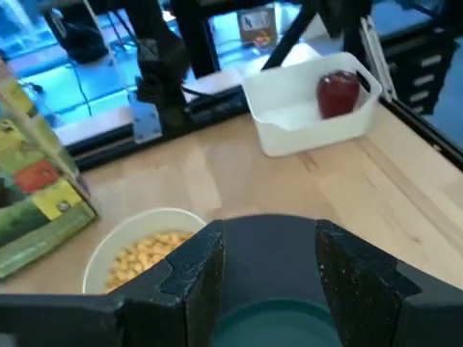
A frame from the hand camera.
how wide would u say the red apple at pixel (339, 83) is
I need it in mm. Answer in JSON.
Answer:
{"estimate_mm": 64}
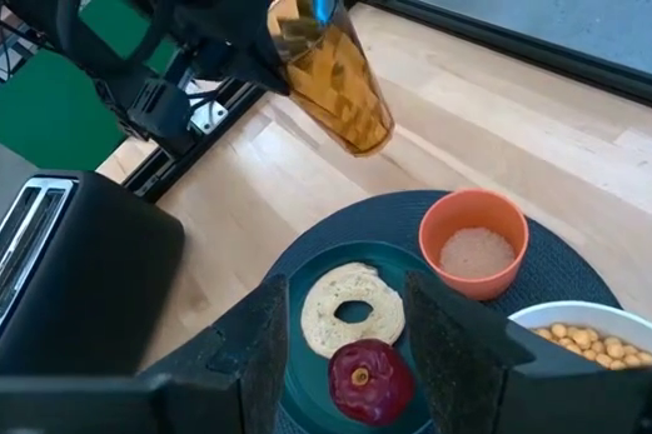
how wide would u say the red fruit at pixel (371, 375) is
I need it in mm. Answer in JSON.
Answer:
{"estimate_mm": 68}
